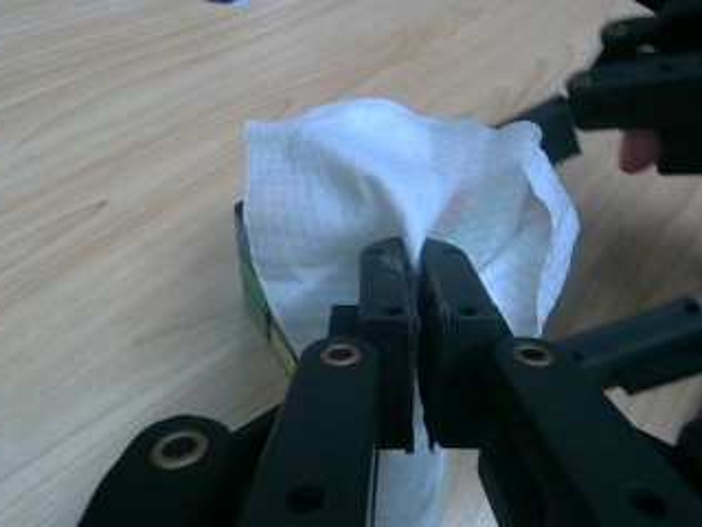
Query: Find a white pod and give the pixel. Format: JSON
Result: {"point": null}
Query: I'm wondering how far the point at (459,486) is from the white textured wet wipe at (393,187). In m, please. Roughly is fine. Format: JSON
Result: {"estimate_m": 0.10}
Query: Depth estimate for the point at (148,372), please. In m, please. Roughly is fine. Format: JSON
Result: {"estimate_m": 0.15}
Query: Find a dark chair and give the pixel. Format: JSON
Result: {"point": null}
